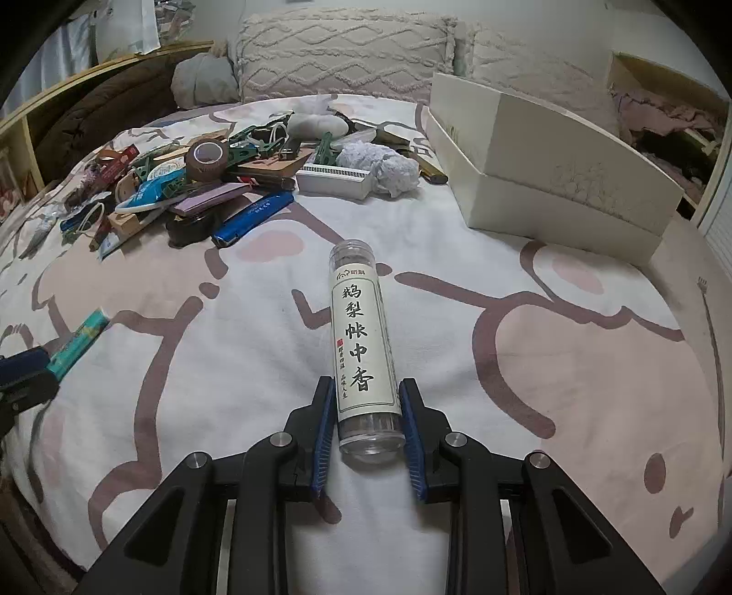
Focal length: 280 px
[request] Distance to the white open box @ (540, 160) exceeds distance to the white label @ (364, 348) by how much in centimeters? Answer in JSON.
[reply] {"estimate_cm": 5.4}
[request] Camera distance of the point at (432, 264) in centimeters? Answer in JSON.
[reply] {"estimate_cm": 16.9}
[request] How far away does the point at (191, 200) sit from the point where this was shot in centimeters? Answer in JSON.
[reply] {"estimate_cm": 19.2}
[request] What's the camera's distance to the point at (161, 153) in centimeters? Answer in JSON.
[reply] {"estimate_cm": 26.5}
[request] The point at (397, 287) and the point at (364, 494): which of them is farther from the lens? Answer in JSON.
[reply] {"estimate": "point at (397, 287)"}
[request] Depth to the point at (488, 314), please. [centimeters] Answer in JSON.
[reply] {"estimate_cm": 14.2}
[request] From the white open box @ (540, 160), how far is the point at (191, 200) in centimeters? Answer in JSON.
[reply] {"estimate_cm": 28.3}
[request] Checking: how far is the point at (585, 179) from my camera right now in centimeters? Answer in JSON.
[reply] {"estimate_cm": 16.1}
